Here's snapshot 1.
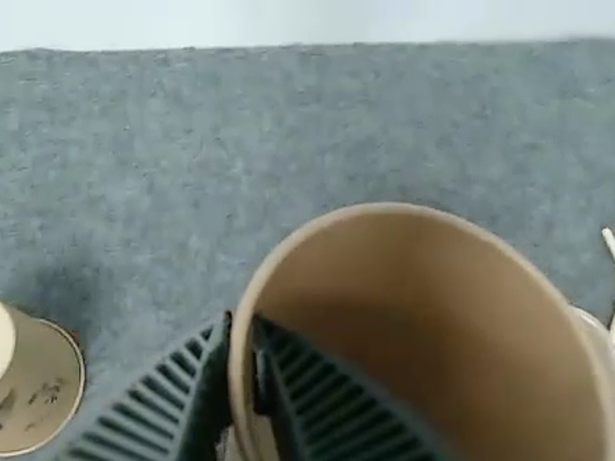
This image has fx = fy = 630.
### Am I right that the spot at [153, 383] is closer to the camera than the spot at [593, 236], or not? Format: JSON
{"result": true}

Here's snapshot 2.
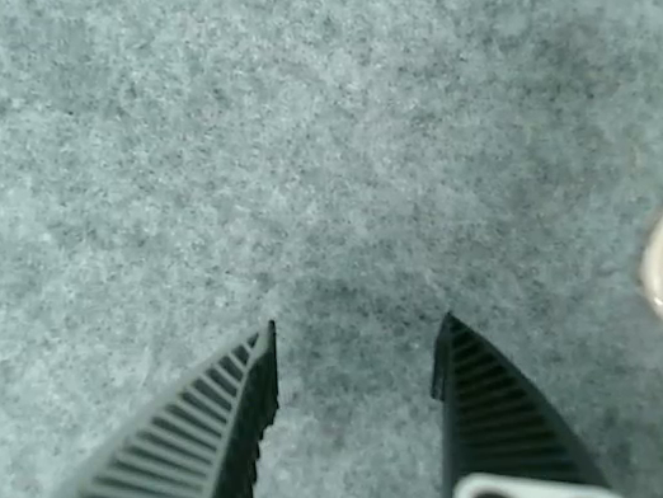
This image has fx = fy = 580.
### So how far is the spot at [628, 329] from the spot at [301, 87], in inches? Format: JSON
{"result_in": 3.6}

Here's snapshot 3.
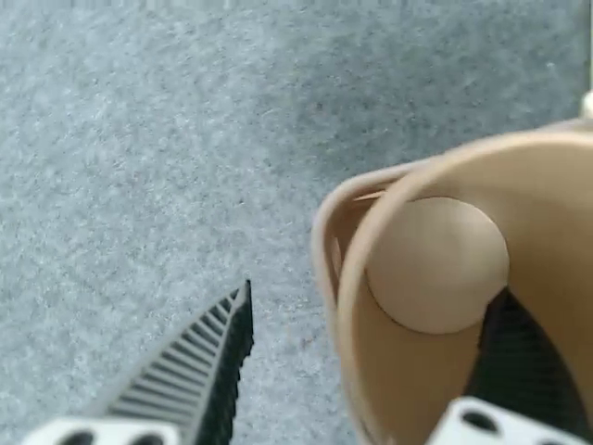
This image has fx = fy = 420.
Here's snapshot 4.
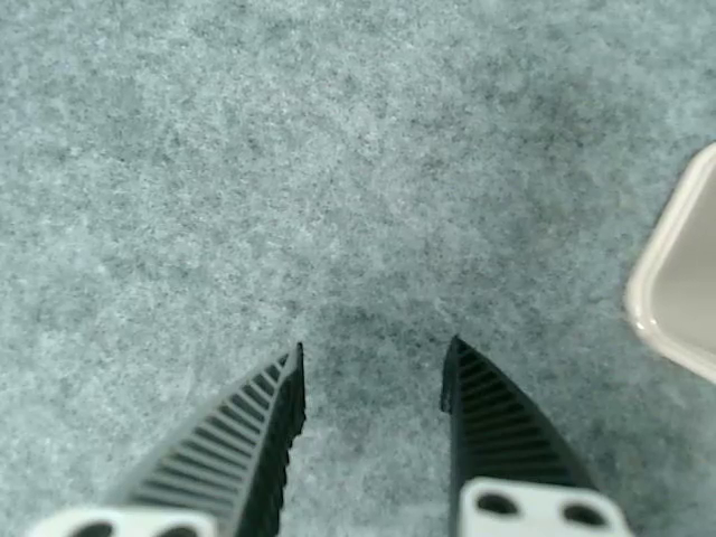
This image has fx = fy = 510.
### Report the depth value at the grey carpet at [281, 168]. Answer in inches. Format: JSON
{"result_in": 4.9}

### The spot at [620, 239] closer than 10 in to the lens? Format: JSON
{"result": true}

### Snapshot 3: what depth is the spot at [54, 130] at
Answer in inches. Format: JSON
{"result_in": 11.1}

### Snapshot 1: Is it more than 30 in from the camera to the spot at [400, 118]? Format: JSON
{"result": false}

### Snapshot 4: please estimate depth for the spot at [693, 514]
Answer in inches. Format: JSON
{"result_in": 5.2}

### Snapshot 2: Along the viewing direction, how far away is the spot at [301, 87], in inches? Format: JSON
{"result_in": 4.9}

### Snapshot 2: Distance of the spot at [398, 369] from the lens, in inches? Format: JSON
{"result_in": 5.0}

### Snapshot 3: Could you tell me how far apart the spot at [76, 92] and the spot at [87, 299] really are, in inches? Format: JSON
{"result_in": 5.4}

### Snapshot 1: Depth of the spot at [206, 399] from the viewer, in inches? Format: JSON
{"result_in": 4.1}

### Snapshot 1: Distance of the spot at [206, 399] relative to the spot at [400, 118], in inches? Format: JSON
{"result_in": 13.3}

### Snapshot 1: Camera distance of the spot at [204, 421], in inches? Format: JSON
{"result_in": 4.0}

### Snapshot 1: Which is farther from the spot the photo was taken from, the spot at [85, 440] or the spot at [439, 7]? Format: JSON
{"result": "spot at [439, 7]"}

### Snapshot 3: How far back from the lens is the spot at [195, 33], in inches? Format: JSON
{"result_in": 10.2}

